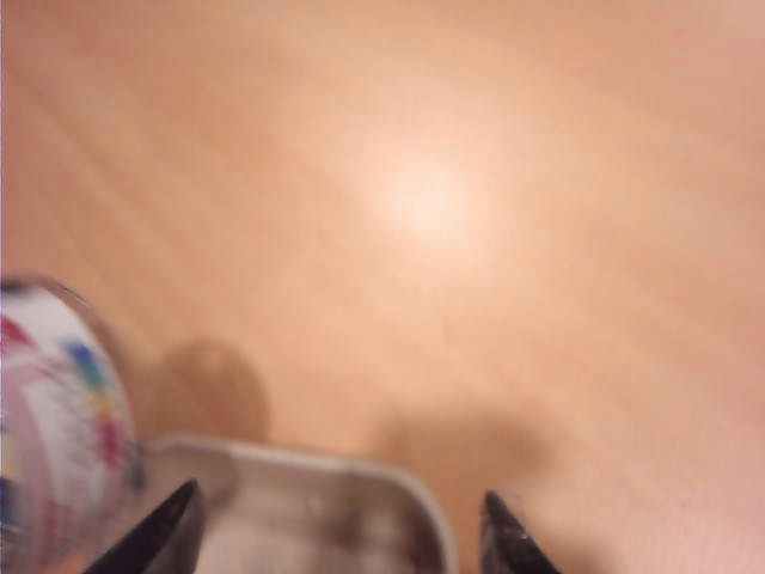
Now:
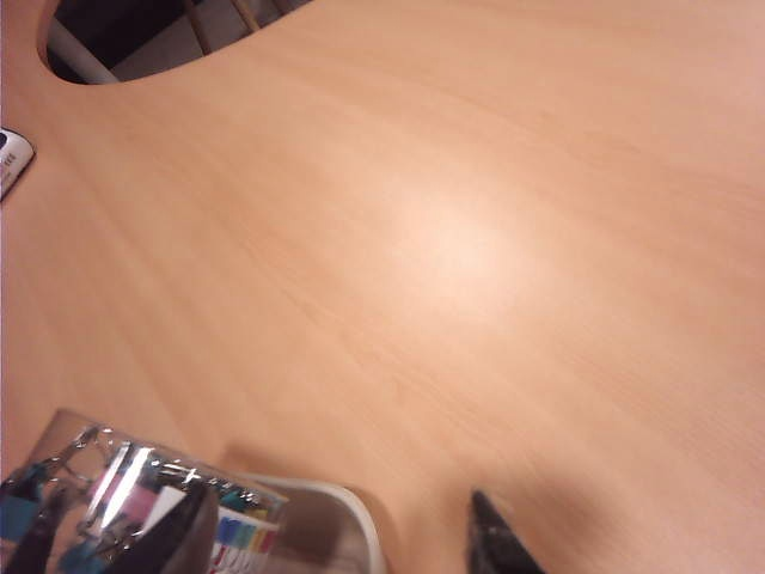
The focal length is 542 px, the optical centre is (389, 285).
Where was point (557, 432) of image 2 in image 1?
[647, 367]
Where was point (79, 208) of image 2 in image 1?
[32, 136]
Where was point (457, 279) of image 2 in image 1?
[505, 196]
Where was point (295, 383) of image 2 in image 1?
[317, 324]
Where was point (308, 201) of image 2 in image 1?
[312, 114]
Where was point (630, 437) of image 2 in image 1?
[739, 369]
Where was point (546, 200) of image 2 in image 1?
[609, 99]
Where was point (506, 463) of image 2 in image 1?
[586, 406]
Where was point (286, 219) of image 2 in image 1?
[286, 136]
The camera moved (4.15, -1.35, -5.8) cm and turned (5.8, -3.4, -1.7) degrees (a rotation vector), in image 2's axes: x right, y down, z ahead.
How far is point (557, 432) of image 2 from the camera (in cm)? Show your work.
Same point in image 1: (647, 367)
Lens distortion: small
Corrected for the turn = (647, 367) rotated by (-5.8, 3.4, 1.7) degrees = (690, 436)
Parallax in x = 690 - 557 = 133 px
Pixels from centre = 690 - 389 = 301 px
Depth = (focal length * move right - pixels from centre * move ahead) / parallax = (542 * 4.15 - 301 * (-5.8)) / 133 = (2249.3 - (-1745.8)) / 133 = 3995.1 / 133 = 30.0 cm
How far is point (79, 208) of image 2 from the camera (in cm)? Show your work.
Same point in image 1: (32, 136)
Lens distortion: small
Corrected for the turn = (32, 136) rotated by (-5.8, 3.4, 1.7) degrees = (87, 188)
Parallax in y = 188 - 208 = -20 px
Pixels from centre = 188 - 285 = -97 px
Depth = (focal length * move down - pixels from centre * move ahead) / parallax = (542 * (-1.35) - (-97) * (-5.8)) / (-20) = (-731.7 - 562.6) / (-20) = -1294.3 / (-20) = 64.7 cm
